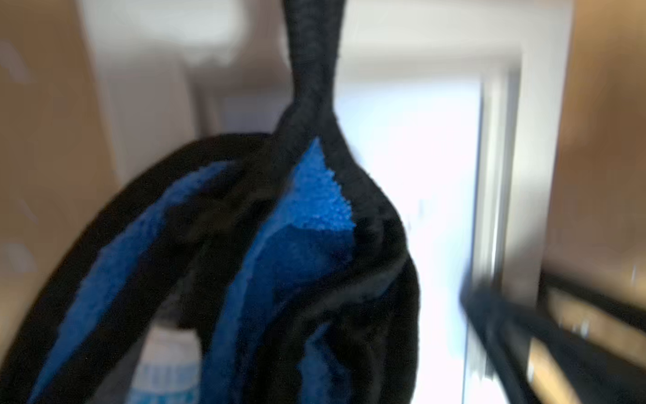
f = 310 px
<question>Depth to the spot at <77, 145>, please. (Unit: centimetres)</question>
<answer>7.5 centimetres</answer>
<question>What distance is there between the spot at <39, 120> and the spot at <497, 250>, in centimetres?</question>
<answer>16.0 centimetres</answer>
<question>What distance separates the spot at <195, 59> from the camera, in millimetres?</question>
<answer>77 millimetres</answer>
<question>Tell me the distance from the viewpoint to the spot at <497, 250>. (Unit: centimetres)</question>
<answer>13.3 centimetres</answer>
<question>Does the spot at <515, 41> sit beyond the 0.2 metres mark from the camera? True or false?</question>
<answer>false</answer>
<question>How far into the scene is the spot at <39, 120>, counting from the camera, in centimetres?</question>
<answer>7.1 centimetres</answer>
